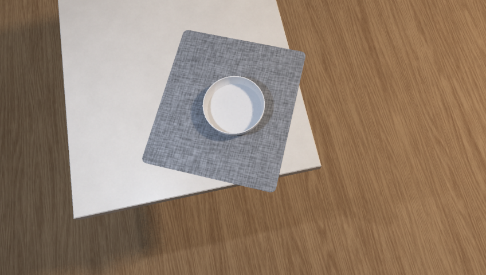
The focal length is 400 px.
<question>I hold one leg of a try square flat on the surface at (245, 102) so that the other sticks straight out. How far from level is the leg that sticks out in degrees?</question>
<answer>90°</answer>
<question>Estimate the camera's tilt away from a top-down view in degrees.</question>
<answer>18°</answer>
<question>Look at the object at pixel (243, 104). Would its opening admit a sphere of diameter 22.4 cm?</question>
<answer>no</answer>
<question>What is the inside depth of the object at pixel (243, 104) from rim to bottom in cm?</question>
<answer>2.7 cm</answer>
